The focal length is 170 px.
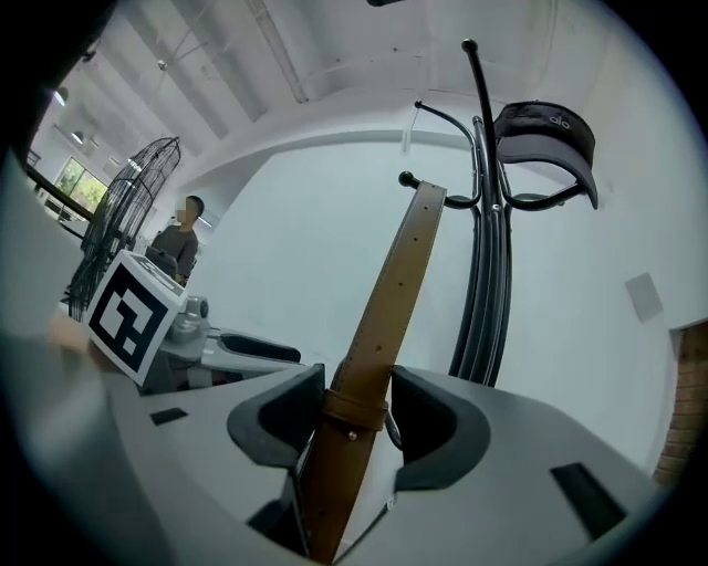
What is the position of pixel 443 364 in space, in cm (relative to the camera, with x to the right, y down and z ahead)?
(21.9, 20.4, 36.8)

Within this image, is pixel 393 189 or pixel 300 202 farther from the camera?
pixel 300 202

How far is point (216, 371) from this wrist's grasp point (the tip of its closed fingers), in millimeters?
94

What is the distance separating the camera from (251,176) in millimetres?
1349

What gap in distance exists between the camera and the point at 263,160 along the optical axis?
1156 millimetres

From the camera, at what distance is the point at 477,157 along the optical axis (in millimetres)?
211

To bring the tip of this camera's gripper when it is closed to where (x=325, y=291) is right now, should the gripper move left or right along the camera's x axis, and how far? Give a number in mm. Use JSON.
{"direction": "left", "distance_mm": 87}

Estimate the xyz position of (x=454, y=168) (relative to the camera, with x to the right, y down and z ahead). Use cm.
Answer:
(42.9, -50.1, 58.3)

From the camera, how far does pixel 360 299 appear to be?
1.588ft

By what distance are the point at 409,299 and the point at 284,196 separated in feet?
2.984

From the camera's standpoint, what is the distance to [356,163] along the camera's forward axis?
29.04 inches

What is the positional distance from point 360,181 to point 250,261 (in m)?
0.601

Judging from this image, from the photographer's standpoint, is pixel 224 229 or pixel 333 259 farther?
pixel 224 229

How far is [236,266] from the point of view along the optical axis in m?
0.686

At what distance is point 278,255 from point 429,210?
62.0cm

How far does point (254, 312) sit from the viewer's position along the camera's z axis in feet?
1.854

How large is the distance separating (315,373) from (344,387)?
0.020 meters

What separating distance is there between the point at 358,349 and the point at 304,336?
429 mm

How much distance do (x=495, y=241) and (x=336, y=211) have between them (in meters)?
0.587

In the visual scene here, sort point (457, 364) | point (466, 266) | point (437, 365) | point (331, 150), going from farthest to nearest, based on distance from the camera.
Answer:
point (331, 150)
point (466, 266)
point (437, 365)
point (457, 364)

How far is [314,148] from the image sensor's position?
91.8cm

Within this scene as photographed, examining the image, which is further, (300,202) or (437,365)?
(300,202)

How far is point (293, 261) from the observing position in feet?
1.969

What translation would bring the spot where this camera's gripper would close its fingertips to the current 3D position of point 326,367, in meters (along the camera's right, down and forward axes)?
(-0.073, 0.182, 0.327)

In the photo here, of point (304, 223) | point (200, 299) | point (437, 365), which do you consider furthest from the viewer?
point (304, 223)

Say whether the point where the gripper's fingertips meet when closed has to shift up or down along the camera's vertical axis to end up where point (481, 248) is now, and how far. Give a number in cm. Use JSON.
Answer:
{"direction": "up", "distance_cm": 9.5}

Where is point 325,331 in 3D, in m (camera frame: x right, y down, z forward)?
(-0.087, 0.140, 0.475)
